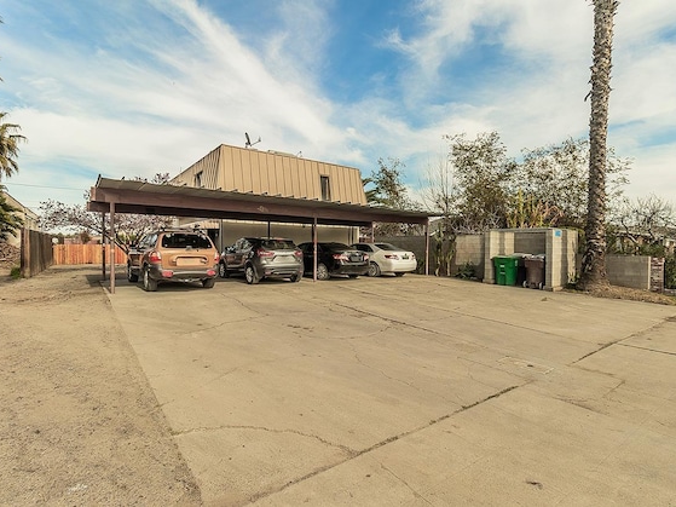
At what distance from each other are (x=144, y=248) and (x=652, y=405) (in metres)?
11.6

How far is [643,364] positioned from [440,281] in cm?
982

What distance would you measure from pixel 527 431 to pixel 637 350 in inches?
155

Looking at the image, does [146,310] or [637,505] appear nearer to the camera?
[637,505]

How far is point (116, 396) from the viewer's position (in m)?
3.75

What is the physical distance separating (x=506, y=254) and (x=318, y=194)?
1005cm

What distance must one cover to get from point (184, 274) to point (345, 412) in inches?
323

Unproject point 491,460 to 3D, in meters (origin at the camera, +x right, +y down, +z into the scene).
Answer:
(1.11, 1.49, 2.77)

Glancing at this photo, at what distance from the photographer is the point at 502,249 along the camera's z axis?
14557 mm

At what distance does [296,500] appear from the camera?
228 centimetres

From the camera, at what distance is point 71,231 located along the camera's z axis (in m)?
28.4

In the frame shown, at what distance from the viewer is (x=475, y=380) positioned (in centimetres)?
441

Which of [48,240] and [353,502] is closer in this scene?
[353,502]

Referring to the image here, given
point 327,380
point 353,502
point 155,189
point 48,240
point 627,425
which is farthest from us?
point 48,240

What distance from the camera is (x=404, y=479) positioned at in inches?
99.0

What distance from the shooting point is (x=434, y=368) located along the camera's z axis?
4.81 metres

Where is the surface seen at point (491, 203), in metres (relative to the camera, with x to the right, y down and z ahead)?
(8.21, -2.66, 20.55)

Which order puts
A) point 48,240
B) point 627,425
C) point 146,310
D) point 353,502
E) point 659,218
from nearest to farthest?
point 353,502
point 627,425
point 146,310
point 659,218
point 48,240

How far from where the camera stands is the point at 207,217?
16.8 meters

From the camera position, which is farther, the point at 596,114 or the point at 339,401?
the point at 596,114

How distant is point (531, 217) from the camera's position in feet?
56.2

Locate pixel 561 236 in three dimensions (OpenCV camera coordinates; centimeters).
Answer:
(761, -58, 1307)

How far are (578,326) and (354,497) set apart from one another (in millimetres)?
6863
